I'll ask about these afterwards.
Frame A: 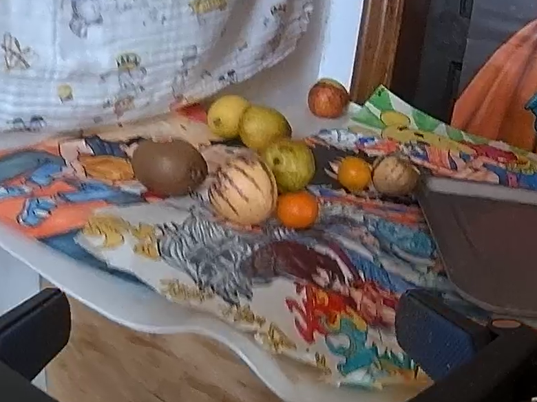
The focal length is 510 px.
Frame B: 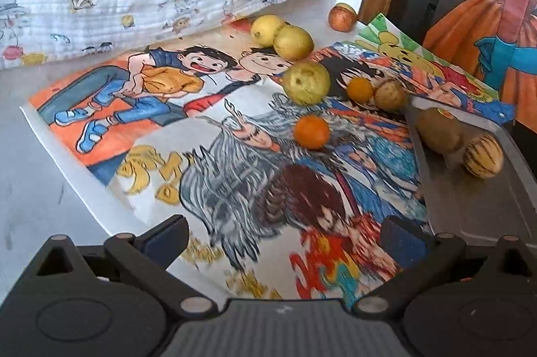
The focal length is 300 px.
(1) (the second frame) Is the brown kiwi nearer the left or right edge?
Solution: Right.
